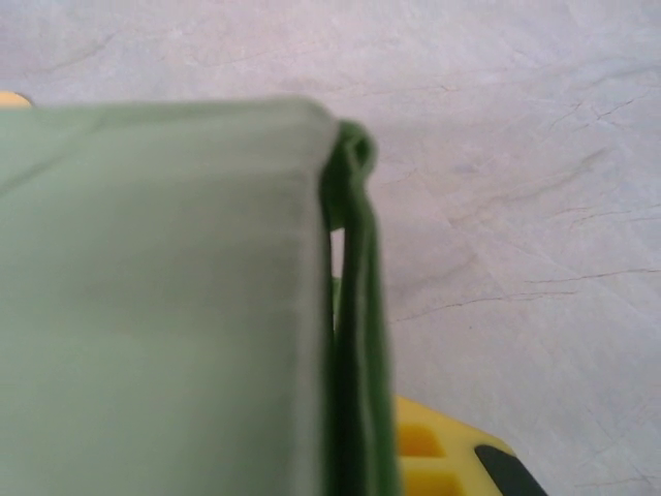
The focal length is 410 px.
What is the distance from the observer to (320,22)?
28.9 cm

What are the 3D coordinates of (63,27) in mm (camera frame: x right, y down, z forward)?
(-214, -181, 328)

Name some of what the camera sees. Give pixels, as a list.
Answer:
- folded green wall (356, 310)

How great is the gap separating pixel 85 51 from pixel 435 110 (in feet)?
0.89

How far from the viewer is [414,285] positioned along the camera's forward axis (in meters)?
0.20

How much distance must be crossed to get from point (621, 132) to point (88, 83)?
13.75 inches

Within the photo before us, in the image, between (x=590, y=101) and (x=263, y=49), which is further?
(x=263, y=49)

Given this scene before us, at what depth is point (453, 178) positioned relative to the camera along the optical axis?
0.22 m

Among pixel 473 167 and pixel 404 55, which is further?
pixel 404 55

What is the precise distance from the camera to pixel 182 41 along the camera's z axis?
301mm

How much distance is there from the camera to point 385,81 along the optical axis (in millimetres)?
258

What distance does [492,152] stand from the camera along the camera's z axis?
8.88 inches

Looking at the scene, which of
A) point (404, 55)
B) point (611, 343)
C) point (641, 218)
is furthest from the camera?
point (404, 55)

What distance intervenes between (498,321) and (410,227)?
63 mm

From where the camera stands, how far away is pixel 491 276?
0.20 metres

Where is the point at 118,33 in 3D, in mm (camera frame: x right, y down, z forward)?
(-163, -169, 315)

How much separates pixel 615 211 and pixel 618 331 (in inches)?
2.45

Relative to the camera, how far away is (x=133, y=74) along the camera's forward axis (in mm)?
292
